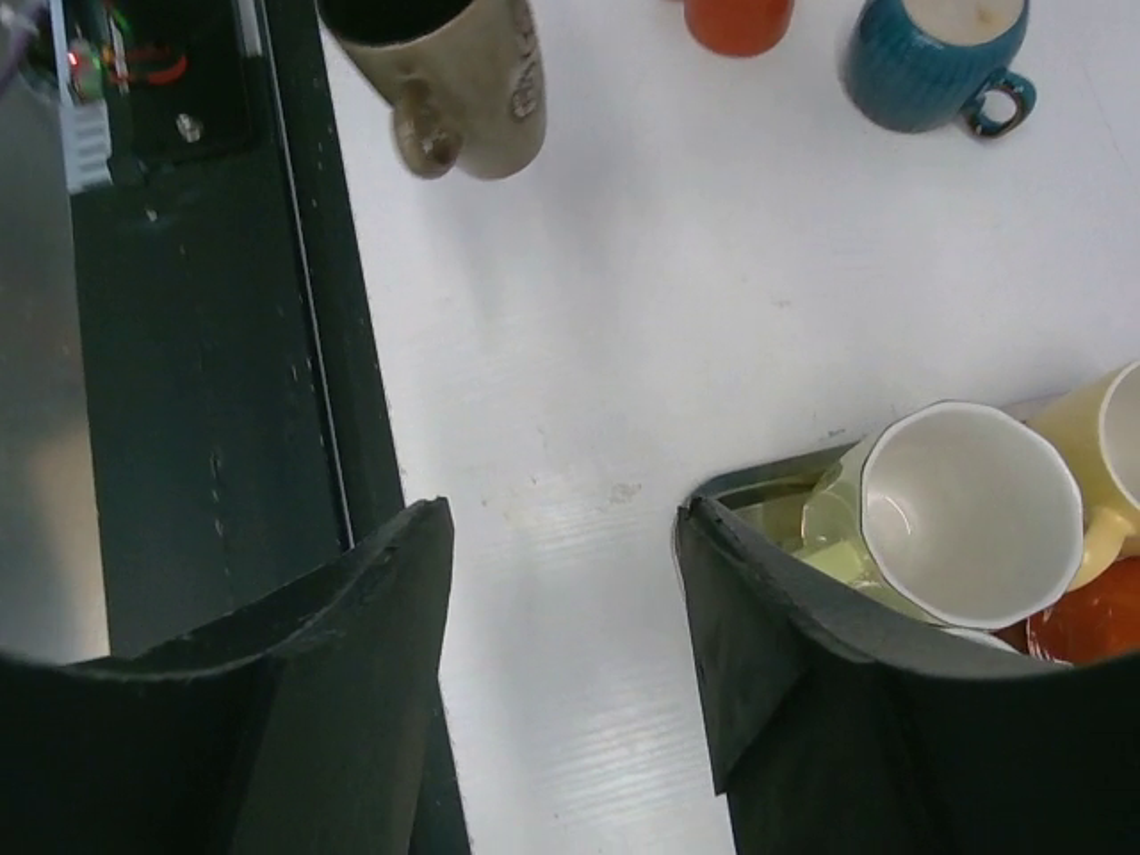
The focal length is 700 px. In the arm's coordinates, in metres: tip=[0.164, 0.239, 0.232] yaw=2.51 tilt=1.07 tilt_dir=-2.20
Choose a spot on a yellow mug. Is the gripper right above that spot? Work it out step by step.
Yellow mug: at (1091, 426)
Going straight down, the gripper lands at: (574, 550)
Offset right in the image ~ 0.207 m
Offset up in the image ~ 0.045 m
Image right, in the arm's axes = (cos(yaw), sin(yaw)) = (cos(2.51), sin(2.51)) = (-0.807, 0.590)
Image up, in the arm's axes = (-sin(yaw), cos(yaw)) = (-0.590, -0.807)
Move = offset right * image right + offset up * image up = 0.207 * (-0.807, 0.590) + 0.045 * (-0.590, -0.807) = (-0.194, 0.086) m
New position = tip + move = (0.164, 0.239) + (-0.194, 0.086) = (-0.030, 0.325) m
Length of the move = sqrt((-0.194)**2 + 0.086**2) = 0.212 m
Lined up (within 0.02 m)? 0.212 >= 0.02, so no
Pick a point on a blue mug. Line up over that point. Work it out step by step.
Blue mug: at (923, 63)
Going straight down, the gripper lands at: (574, 550)
Offset right in the image ~ 0.182 m
Offset up in the image ~ 0.246 m
Image right, in the arm's axes = (cos(yaw), sin(yaw)) = (cos(2.51), sin(2.51)) = (-0.807, 0.590)
Image up, in the arm's axes = (-sin(yaw), cos(yaw)) = (-0.590, -0.807)
Move = offset right * image right + offset up * image up = 0.182 * (-0.807, 0.590) + 0.246 * (-0.590, -0.807) = (-0.292, -0.091) m
New position = tip + move = (0.164, 0.239) + (-0.292, -0.091) = (-0.128, 0.148) m
Length of the move = sqrt((-0.292)**2 + (-0.091)**2) = 0.306 m
Already lined up (within 0.02 m)? 0.306 >= 0.02, so no
